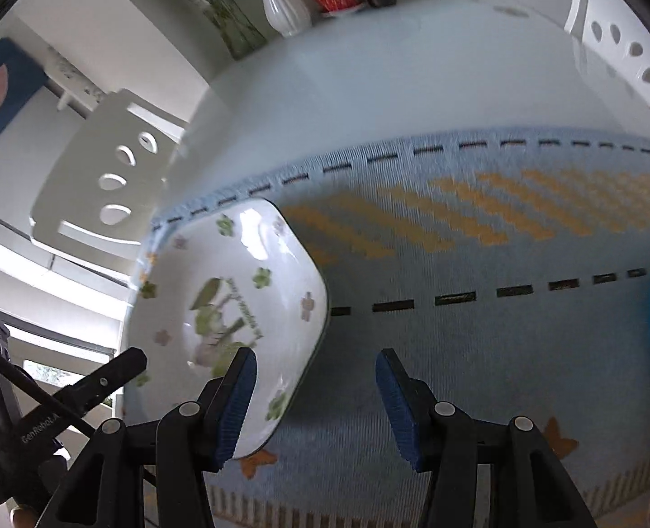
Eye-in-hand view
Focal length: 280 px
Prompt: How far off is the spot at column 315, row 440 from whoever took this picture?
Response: 14.9cm.

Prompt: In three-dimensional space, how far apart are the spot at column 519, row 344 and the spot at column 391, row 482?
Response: 11.0cm.

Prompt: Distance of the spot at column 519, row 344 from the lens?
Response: 12.9cm.

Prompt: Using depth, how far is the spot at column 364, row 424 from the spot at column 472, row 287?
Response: 10.5cm.

